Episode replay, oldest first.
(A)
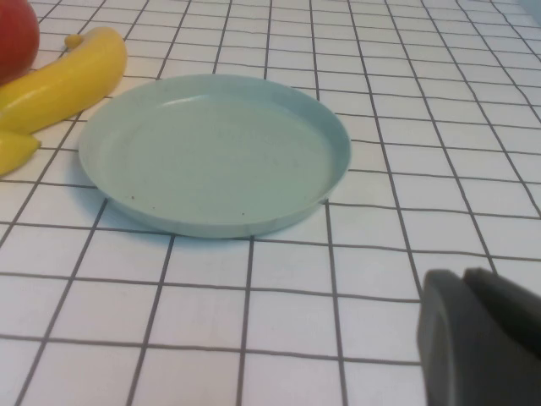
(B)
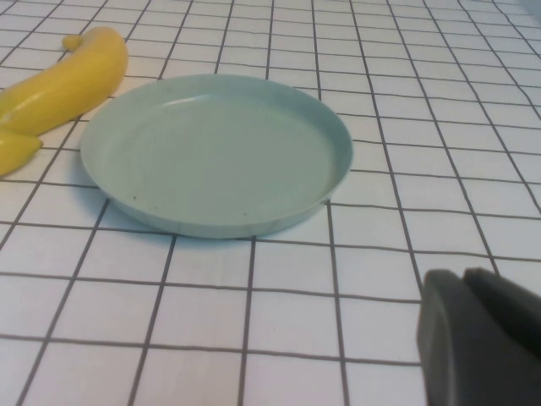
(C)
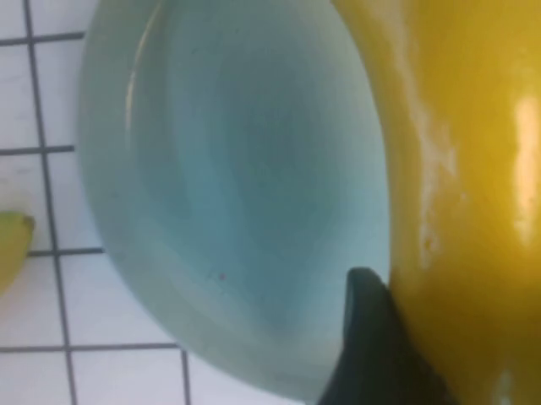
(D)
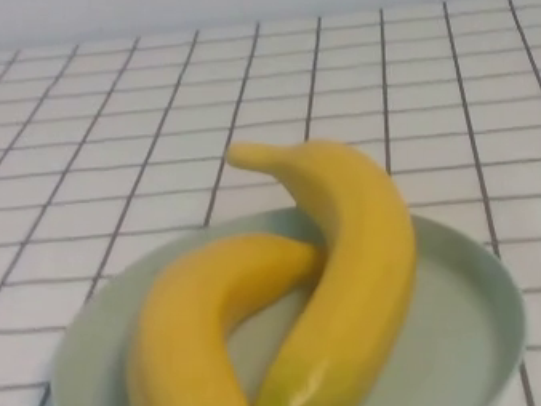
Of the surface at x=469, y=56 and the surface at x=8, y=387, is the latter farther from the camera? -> No.
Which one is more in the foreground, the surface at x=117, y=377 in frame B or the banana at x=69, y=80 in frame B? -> The surface at x=117, y=377 in frame B is the nearer one.
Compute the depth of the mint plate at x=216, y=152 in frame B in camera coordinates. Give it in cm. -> It's about 38.1 cm away.
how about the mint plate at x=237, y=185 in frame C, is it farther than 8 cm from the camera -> Yes.
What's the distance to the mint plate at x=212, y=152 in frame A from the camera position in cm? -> Roughly 38.1 cm from the viewpoint.
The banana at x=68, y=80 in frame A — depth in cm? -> Roughly 38.7 cm.
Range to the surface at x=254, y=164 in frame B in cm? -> I'd say 37.3 cm.
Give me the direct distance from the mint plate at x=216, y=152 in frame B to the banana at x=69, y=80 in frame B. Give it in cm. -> ~12.3 cm
